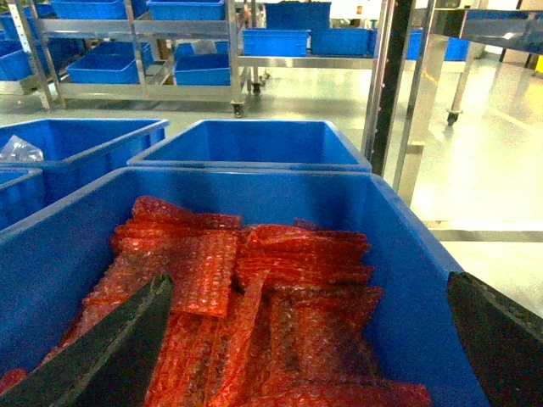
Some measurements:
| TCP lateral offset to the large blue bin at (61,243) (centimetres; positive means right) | -21.5 |
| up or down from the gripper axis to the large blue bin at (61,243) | down |
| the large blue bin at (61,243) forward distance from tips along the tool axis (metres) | 0.179 |
